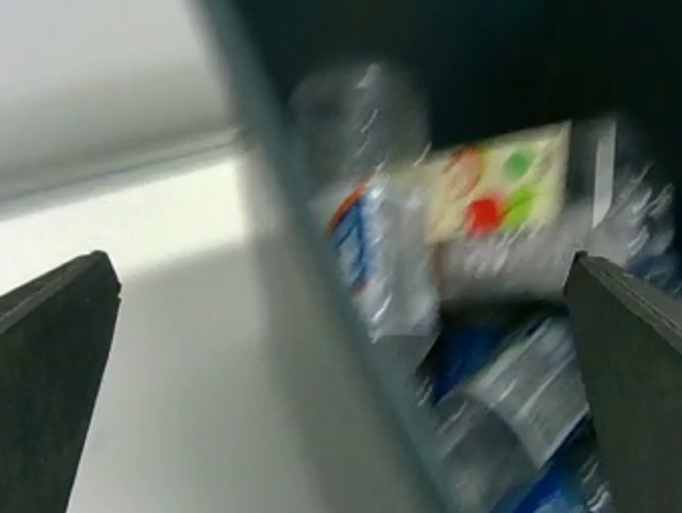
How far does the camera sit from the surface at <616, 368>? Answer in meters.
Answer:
0.126 metres.
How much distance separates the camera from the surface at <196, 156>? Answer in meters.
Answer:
0.719 metres.
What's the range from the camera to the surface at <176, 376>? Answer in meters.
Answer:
0.594 metres.
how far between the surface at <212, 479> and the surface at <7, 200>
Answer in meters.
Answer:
0.317 metres.
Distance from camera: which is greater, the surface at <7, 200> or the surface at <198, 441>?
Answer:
The surface at <7, 200>.
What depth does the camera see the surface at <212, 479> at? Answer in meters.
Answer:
0.553 metres.
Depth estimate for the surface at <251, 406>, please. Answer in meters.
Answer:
0.583 metres.
